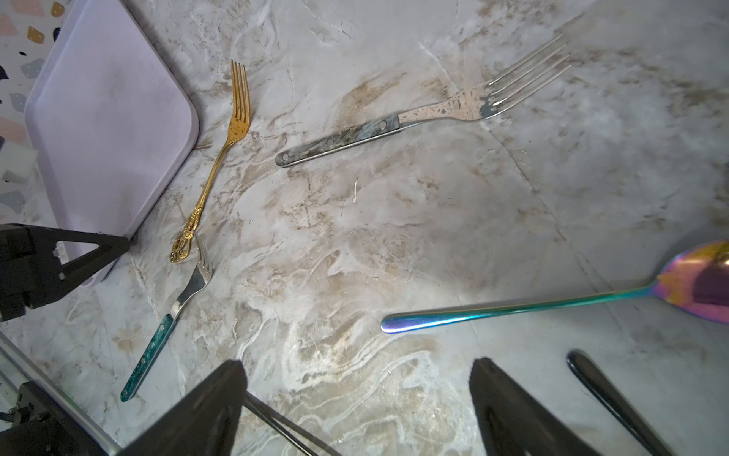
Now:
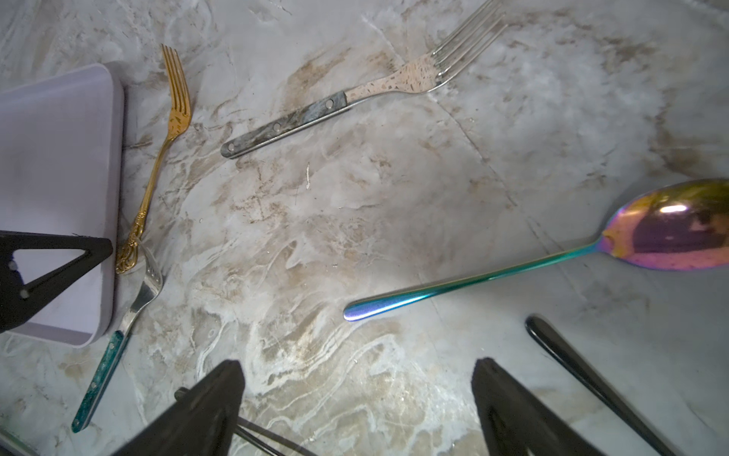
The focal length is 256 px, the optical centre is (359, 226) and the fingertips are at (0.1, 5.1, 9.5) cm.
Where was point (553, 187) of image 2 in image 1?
[605, 225]
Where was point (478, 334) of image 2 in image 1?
[516, 363]
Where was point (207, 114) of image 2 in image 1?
[264, 124]
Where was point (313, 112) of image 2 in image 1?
[366, 131]
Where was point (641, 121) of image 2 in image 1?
[708, 168]
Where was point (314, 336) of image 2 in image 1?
[350, 343]
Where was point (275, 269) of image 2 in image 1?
[317, 275]
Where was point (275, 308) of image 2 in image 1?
[315, 311]
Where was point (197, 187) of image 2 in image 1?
[250, 190]
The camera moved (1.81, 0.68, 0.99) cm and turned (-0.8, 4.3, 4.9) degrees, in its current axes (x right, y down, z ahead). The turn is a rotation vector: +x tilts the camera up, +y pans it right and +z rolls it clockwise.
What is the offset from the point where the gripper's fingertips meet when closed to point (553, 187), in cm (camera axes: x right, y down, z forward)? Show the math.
In image 1: (605, 225)
Lens distortion: small
Without the rotation = (605, 225) rotated by (0.8, -4.3, -4.9) degrees = (570, 203)
Parallax in x = 570 − 553 = 17 px
Pixels from centre = 570 − 359 = 211 px
Depth = (focal length × move right − pixels from centre × move ahead) ÷ parallax = (256 × 1.81 − 211 × 0.99) ÷ 17 = (463.36 − 208.89) ÷ 17 = 254.47 ÷ 17 = 15.0 cm
Right of the camera ≈ 11.4 cm
Down from the camera ≈ -2.1 cm
From the fingertips = (right, down, depth) − fingertips = (11.4, -2.1, 15.0) − (0.1, 5.1, 9.5) = (11.3, -7.2, 5.5) cm
Would the fingertips close on that exact spot? no
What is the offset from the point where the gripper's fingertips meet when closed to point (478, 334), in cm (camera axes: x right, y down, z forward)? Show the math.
In image 1: (516, 363)
Lens distortion: small
Without the rotation = (516, 363) rotated by (0.8, -4.3, -4.9) degrees = (500, 340)
Parallax in x = 500 − 478 = 22 px
Pixels from centre = 500 − 359 = 141 px
Depth = (focal length × move right − pixels from centre × move ahead) ÷ parallax = (256 × 1.81 − 141 × 0.99) ÷ 22 = (463.36 − 139.59) ÷ 22 = 323.77 ÷ 22 = 14.7 cm
Right of the camera ≈ 6.9 cm
Down from the camera ≈ 5.8 cm
From the fingertips = (right, down, depth) − fingertips = (6.9, 5.8, 14.7) − (0.1, 5.1, 9.5) = (6.8, 0.7, 5.2) cm
Would the fingertips close on that exact spot? no
